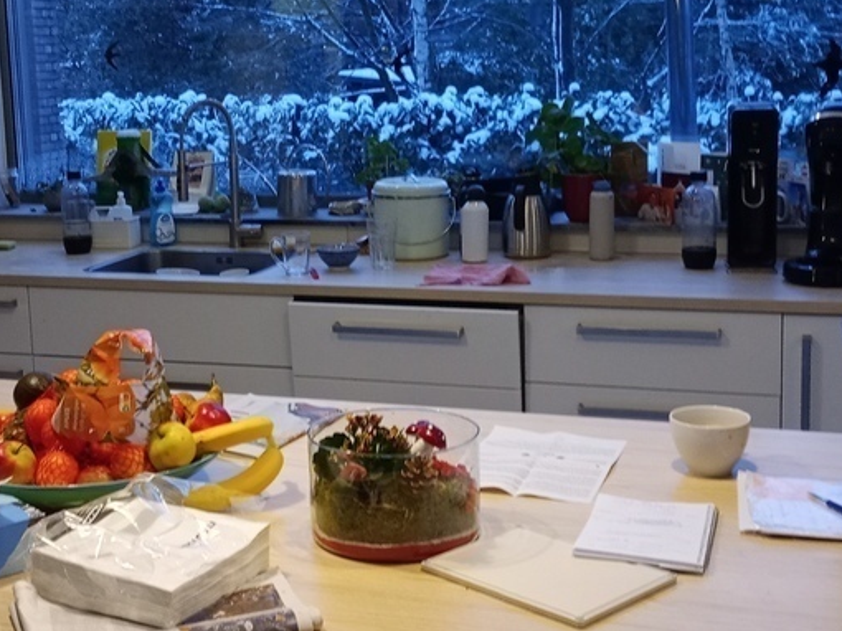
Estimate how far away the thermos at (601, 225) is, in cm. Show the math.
Edge pixels: (601, 181), (601, 261)
Physical size parallel to the image plane ≈ 21.8 cm
Apparent size = 261 - 181 = 80 px
Focal length ≈ 1360 px
Depth = focal length × physical size / apparent size = 1360 × 21.8 / 80 = 370.6 cm
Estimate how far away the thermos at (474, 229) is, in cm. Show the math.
Edge pixels: (474, 184), (474, 264)
Physical size parallel to the image plane ≈ 21.8 cm
Apparent size = 264 - 184 = 80 px
Depth = focal length × physical size / apparent size = 1360 × 21.8 / 80 = 370.6 cm
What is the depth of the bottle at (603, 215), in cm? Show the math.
Edge pixels: (602, 180), (602, 260)
Physical size parallel to the image plane ≈ 21.9 cm
Apparent size = 260 - 180 = 80 px
Depth = focal length × physical size / apparent size = 1360 × 21.9 / 80 = 372.3 cm
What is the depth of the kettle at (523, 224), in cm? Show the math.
Edge pixels: (530, 179), (535, 259)
Physical size parallel to the image plane ≈ 22.4 cm
Apparent size = √((535 - 530)² + (259 - 179)²) = 80 px
Depth = focal length × physical size / apparent size = 1360 × 22.4 / 80 = 380.8 cm
